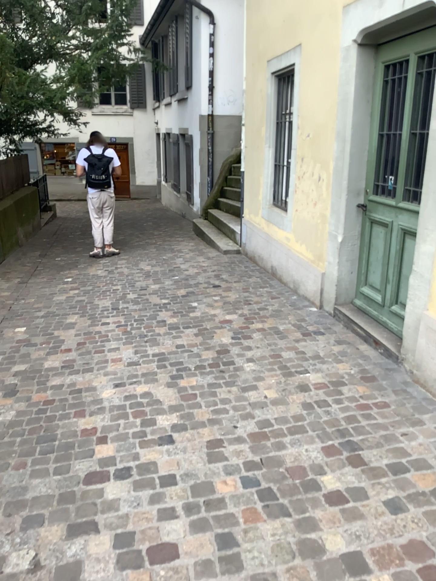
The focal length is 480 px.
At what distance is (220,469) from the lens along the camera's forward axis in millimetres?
2164

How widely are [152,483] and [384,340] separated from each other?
2.01 m

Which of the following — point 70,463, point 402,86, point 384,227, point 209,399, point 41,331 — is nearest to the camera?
point 70,463

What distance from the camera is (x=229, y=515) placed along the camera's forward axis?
1.89 metres

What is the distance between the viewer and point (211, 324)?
13.0 feet

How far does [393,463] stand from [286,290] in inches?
109

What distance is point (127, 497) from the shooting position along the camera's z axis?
2.03 meters

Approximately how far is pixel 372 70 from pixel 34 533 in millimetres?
3545

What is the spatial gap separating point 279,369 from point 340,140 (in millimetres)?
1879

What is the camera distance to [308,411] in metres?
2.62

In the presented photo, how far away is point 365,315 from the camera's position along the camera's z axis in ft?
12.6

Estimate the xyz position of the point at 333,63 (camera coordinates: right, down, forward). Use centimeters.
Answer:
(90, -170, 370)

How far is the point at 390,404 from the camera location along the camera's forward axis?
263cm

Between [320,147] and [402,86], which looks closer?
[402,86]

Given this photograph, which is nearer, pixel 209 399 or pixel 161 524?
pixel 161 524

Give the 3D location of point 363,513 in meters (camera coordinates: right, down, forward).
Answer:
(0.57, 0.89, 1.87)

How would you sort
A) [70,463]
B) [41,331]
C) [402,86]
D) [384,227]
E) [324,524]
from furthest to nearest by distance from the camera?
1. [41,331]
2. [384,227]
3. [402,86]
4. [70,463]
5. [324,524]

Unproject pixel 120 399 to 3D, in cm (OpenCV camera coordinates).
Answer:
(-57, 69, 285)

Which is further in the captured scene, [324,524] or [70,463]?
[70,463]

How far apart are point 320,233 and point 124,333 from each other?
1.86 m

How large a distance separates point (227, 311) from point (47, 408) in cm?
190

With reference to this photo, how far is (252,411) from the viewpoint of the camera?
264cm

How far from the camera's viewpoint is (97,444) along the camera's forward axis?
241 centimetres
